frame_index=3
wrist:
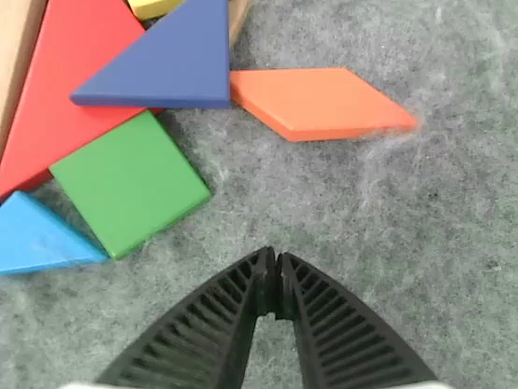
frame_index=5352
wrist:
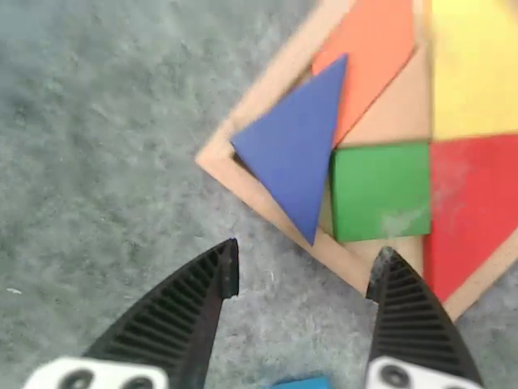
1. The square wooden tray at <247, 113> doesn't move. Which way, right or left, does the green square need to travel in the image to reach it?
left
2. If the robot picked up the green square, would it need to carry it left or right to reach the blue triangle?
left
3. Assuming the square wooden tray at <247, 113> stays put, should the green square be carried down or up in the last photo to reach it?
up
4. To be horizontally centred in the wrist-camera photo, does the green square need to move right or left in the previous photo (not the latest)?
right
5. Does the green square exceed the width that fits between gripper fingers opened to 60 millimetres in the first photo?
no
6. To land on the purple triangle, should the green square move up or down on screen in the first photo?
up
